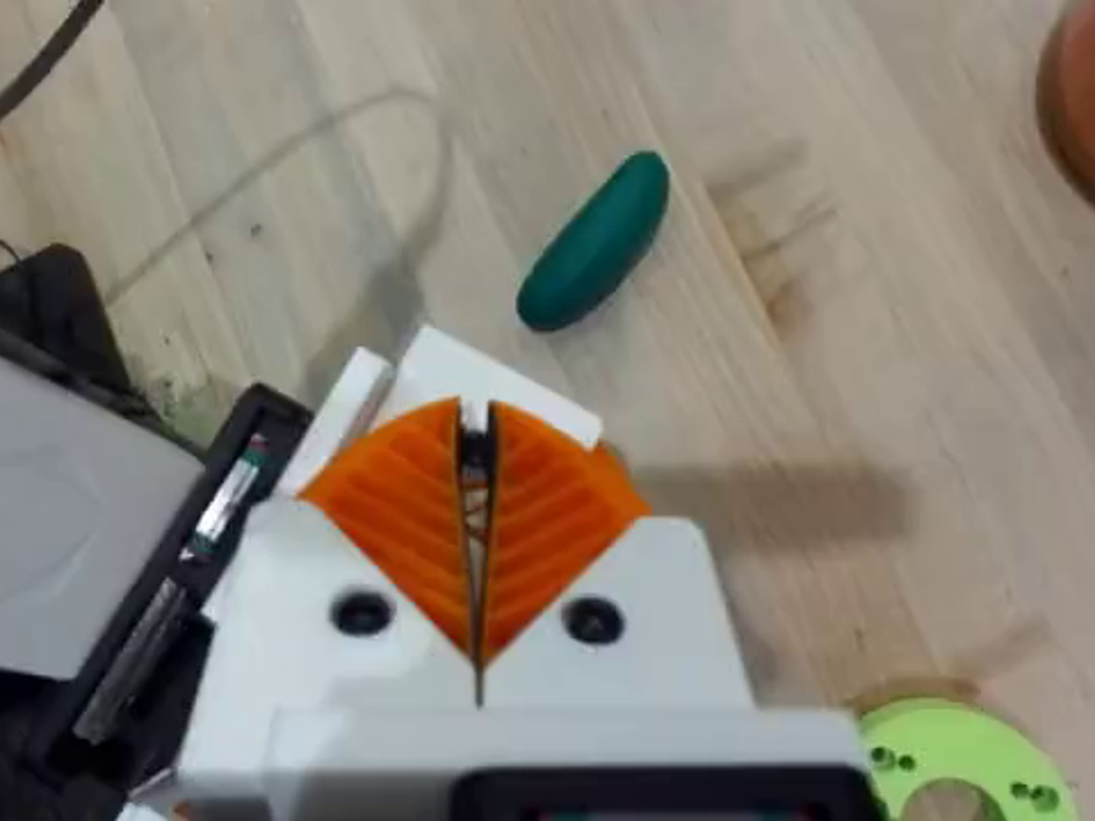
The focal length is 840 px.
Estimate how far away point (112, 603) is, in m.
0.18
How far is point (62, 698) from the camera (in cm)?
18.4
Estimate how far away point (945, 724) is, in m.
0.32
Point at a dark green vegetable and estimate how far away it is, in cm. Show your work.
Position in the image: (591, 258)
Endpoints: (531, 328), (665, 167)
Apparent size = sqrt((665 - 531)**2 + (328 - 167)**2) = 209 px
Physical size ~ 8.9 cm
Distance = focal length * physical size / apparent size = 840 * 8.9 / 209 = 35.8 cm
